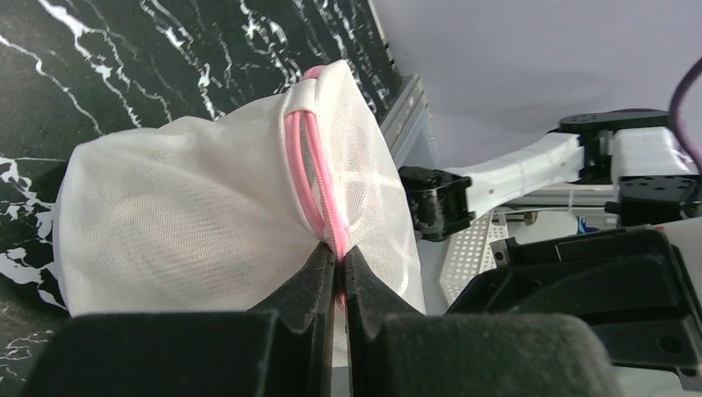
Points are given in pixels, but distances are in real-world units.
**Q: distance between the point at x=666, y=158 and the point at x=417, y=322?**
The distance separating the point at x=666, y=158 and the point at x=417, y=322 is roughly 453 millimetres.

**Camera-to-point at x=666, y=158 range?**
The distance from the camera to the point at x=666, y=158 is 353 millimetres.

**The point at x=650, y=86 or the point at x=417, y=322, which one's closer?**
Of the point at x=417, y=322 and the point at x=650, y=86, the lower depth value goes to the point at x=417, y=322.

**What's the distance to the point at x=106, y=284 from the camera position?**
The point at x=106, y=284 lies at roughly 163 millimetres from the camera.

